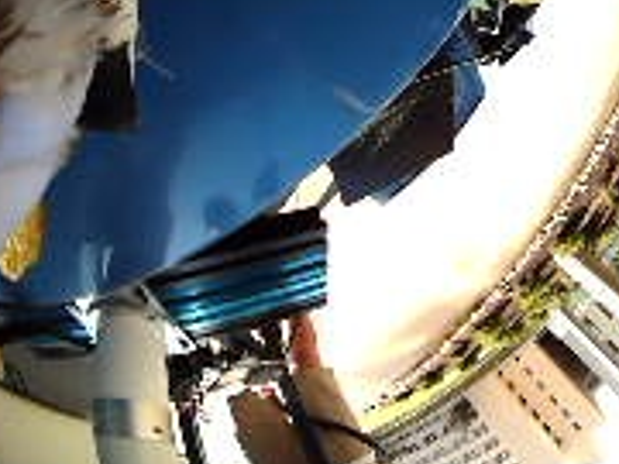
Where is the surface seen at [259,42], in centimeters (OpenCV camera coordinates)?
(-3.6, -11.5, 13.4)

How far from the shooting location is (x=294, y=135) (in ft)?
0.608

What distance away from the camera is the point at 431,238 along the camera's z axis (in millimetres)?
1954

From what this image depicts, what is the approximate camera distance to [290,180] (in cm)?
21.1

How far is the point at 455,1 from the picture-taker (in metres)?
0.133

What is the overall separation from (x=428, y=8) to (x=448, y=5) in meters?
0.023

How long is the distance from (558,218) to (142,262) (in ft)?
13.153

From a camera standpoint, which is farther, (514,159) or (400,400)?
(400,400)

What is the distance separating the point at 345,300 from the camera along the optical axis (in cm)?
214.2

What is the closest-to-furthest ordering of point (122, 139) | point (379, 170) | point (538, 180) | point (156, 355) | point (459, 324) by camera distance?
point (122, 139) < point (156, 355) < point (379, 170) < point (538, 180) < point (459, 324)

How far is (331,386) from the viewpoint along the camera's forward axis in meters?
0.779

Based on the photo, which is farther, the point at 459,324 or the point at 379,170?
the point at 459,324

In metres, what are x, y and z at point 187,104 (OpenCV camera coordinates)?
(-0.083, -0.078, 0.148)

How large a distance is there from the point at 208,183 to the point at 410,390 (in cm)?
585.4

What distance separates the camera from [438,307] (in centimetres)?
292.6

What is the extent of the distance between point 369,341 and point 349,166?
109.77 inches

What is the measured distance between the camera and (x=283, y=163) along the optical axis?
0.650 feet

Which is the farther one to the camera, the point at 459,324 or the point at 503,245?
the point at 459,324

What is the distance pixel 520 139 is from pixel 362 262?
5.321 feet

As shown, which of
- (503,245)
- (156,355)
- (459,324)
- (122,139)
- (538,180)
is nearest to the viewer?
(122,139)

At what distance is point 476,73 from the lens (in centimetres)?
49.2

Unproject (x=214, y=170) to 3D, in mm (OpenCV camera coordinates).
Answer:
(-71, -43, 185)

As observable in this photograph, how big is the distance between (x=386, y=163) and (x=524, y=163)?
2.109 meters
